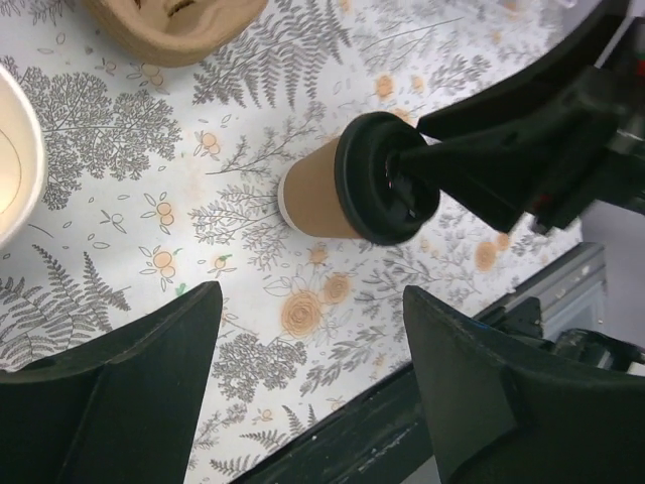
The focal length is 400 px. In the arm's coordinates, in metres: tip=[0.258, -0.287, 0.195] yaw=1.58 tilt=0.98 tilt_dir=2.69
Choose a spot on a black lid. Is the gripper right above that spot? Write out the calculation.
Black lid: at (386, 206)
Where the gripper would land: (184, 261)
Error right in the picture ~ 0.093 m
Error up in the picture ~ 0.040 m
Picture right, in the arm's axes = (cos(yaw), sin(yaw)) = (cos(1.58), sin(1.58)) = (-0.009, 1.000)
Picture up, in the arm's axes = (-sin(yaw), cos(yaw)) = (-1.000, -0.009)
Move = error right * picture right + error up * picture up = 0.093 * (-0.009, 1.000) + 0.040 * (-1.000, -0.009) = (-0.041, 0.093) m
Target = tip + move = (0.258, -0.287) + (-0.041, 0.093) = (0.217, -0.194) m
Length of the move = sqrt((-0.041)**2 + 0.093**2) = 0.102 m
Lined up (within 0.02 m)? 0.102 >= 0.02, so no
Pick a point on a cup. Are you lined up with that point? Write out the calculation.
Cup: at (346, 191)
Where the gripper would land: (184, 261)
Error right in the picture ~ 0.067 m
Error up in the picture ~ 0.048 m
Picture right, in the arm's axes = (cos(yaw), sin(yaw)) = (cos(1.58), sin(1.58)) = (-0.009, 1.000)
Picture up, in the arm's axes = (-sin(yaw), cos(yaw)) = (-1.000, -0.009)
Move = error right * picture right + error up * picture up = 0.067 * (-0.009, 1.000) + 0.048 * (-1.000, -0.009) = (-0.049, 0.067) m
Target = tip + move = (0.258, -0.287) + (-0.049, 0.067) = (0.209, -0.220) m
Length of the move = sqrt((-0.049)**2 + 0.067**2) = 0.083 m
Lined up (within 0.02 m)? 0.083 >= 0.02, so no
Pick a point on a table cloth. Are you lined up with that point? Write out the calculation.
Table cloth: at (168, 158)
Where the gripper would land: (184, 261)
Error right in the picture ~ -0.012 m
Error up in the picture ~ 0.075 m
Picture right, in the arm's axes = (cos(yaw), sin(yaw)) = (cos(1.58), sin(1.58)) = (-0.009, 1.000)
Picture up, in the arm's axes = (-sin(yaw), cos(yaw)) = (-1.000, -0.009)
Move = error right * picture right + error up * picture up = -0.012 * (-0.009, 1.000) + 0.075 * (-1.000, -0.009) = (-0.075, -0.013) m
Target = tip + move = (0.258, -0.287) + (-0.075, -0.013) = (0.183, -0.300) m
Length of the move = sqrt((-0.075)**2 + (-0.013)**2) = 0.076 m
Lined up (within 0.02 m)? 0.076 >= 0.02, so no
